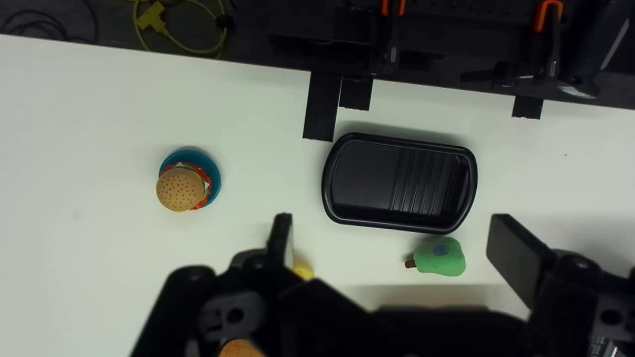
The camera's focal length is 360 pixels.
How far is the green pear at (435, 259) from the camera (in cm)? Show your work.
Actual size ≈ 6.4 cm
Edge pixels: (434, 273), (439, 236)
Apparent size = √((439 - 434)² + (273 - 236)²) = 37 px
Depth = focal length × actual size / apparent size = 360 × 6.4 / 37 = 62.3 cm
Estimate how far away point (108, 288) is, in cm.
64.2
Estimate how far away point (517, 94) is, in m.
0.60
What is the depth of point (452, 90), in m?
0.59
